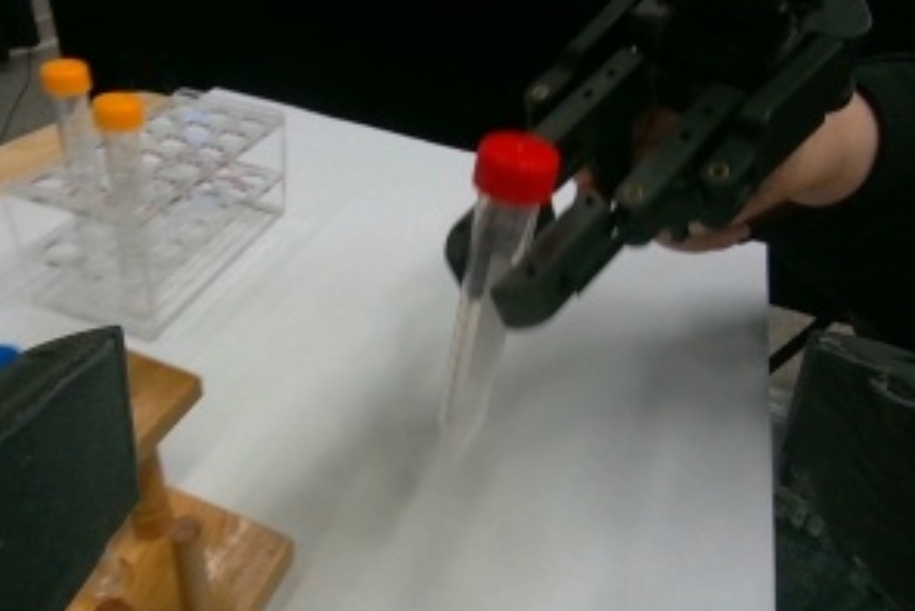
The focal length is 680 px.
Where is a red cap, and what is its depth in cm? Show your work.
Pixel: (516, 178)
Edge pixels: (476, 161), (555, 174)
Span in pixels = √((555 - 476)² + (174 - 161)²) = 80 px
Physical span ≈ 2.0 cm
Depth = focal length × physical span / span in pixels = 680 × 2.0 / 80 = 17.0 cm
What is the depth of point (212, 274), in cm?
40.6
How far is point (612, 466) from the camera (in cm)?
31.6
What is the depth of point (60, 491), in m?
0.07
